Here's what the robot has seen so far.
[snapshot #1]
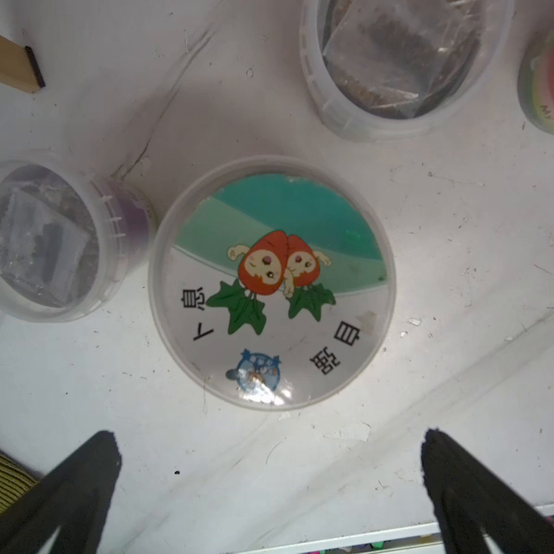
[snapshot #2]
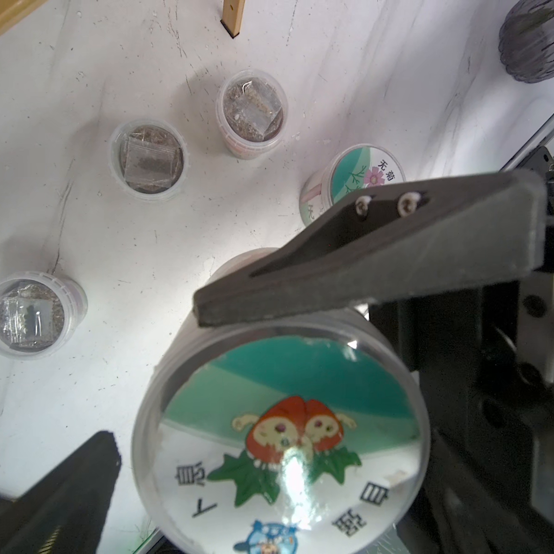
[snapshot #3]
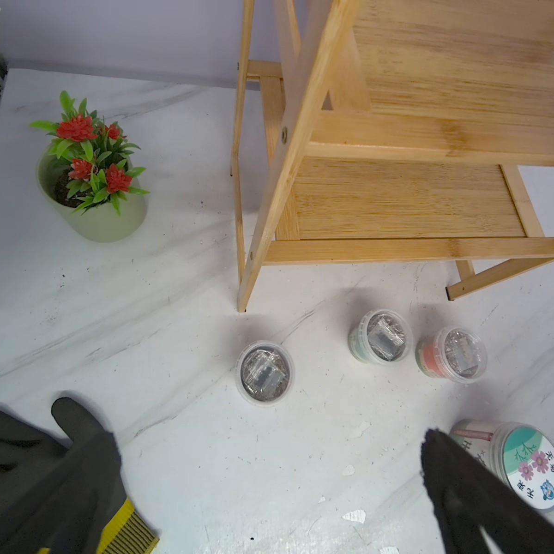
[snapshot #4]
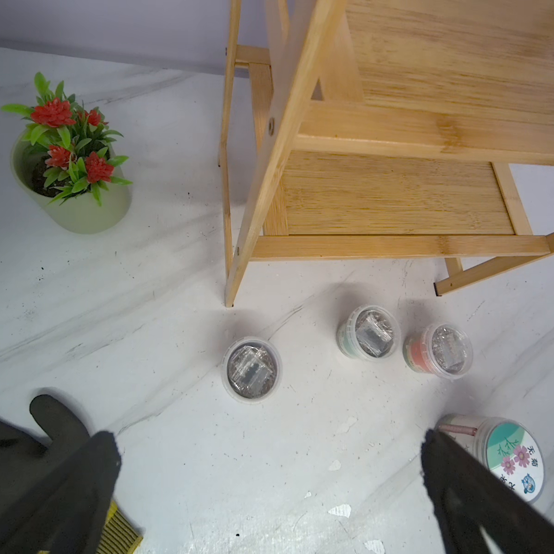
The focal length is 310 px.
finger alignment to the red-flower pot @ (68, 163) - Left 0.199 metres and up 0.040 metres
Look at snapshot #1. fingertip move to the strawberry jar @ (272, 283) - Left 0.001 metres, up 0.038 metres and forward 0.029 metres
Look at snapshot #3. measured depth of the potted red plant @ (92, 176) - 0.319 metres
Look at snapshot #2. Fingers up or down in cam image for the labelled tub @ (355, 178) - Up
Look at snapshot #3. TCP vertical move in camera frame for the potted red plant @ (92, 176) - Up
